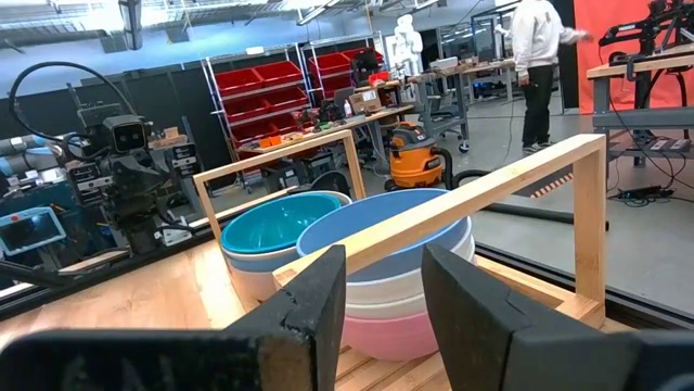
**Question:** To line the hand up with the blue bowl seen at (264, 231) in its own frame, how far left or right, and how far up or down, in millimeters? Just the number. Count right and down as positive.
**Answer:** (-128, 156)

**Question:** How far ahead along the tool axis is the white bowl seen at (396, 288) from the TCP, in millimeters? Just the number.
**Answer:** 108

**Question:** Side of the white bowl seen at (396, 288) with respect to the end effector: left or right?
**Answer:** right

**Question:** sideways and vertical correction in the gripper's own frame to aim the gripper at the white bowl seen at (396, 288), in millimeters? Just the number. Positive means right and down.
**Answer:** (22, 87)

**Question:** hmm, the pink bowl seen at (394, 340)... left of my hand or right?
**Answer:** right

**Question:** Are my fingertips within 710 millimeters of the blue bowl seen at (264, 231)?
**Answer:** yep

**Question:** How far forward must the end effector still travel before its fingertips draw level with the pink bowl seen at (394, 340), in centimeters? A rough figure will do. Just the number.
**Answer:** 11

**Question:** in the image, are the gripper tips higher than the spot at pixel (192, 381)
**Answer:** yep

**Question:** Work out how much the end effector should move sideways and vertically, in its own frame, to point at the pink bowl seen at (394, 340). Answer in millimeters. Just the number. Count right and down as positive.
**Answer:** (22, 132)

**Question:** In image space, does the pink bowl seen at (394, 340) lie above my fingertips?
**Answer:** nope

